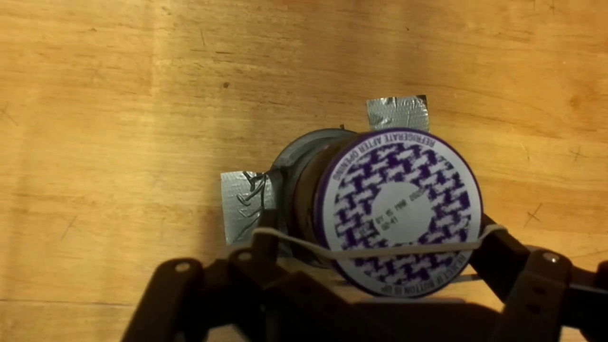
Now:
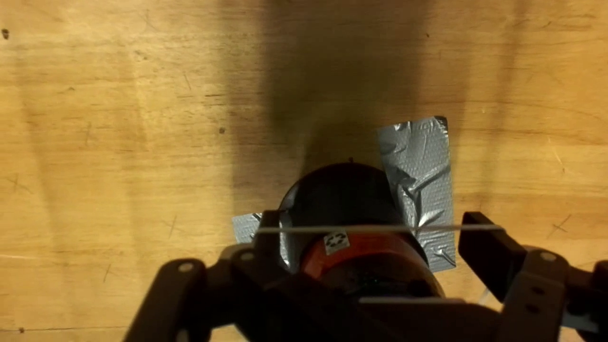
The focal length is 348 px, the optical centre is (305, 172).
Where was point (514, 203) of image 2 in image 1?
[490, 186]
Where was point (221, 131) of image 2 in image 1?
[225, 85]
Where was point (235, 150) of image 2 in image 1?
[236, 105]
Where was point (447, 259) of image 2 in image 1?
hidden
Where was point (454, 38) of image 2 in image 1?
[428, 34]
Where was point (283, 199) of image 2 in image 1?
[276, 159]
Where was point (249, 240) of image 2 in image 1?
[235, 201]
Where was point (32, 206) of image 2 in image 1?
[11, 139]
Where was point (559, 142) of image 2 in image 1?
[521, 131]
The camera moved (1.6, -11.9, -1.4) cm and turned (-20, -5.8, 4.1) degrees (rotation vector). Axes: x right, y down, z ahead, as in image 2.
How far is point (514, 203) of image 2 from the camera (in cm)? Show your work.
Match in image 1: (490, 186)
Lens distortion: small
Without the rotation = (490, 186) rotated by (20, 5.8, -4.1) degrees = (547, 41)
Disparity in y = 41 - 203 = -162 px
Pixels from centre = 41 - 172 = -131 px
Depth = (focal length * move down - pixels from centre * move ahead) / disparity = (348 * (-11.9) - (-131) * (-1.4)) / (-162) = (-4141.2 - 183.4) / (-162) = -4324.6 / (-162) = 26.7 cm
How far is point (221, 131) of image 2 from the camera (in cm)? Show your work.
Match in image 1: (225, 85)
Lens distortion: small
Without the rotation = (225, 85) rotated by (20, 5.8, -4.1) degrees = (240, -53)
Disparity in y = -53 - 131 = -184 px
Pixels from centre = -53 - 172 = -225 px
Depth = (focal length * move down - pixels from centre * move ahead) / disparity = (348 * (-11.9) - (-225) * (-1.4)) / (-184) = (-4141.2 - 315) / (-184) = -4456.2 / (-184) = 24.2 cm
